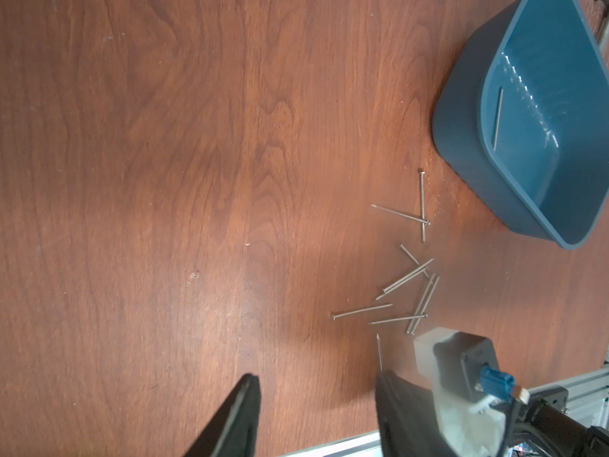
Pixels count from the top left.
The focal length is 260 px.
Which has the larger depth value, pixel column 106, row 66 or pixel column 287, row 356?
=> It's pixel column 287, row 356.
i need the depth for pixel column 409, row 95
Roughly is fine.
=> 0.25 m or so.
Tell me the distance between the camera and pixel column 179, row 64. Roughly is fine.
=> The depth is 0.18 m.
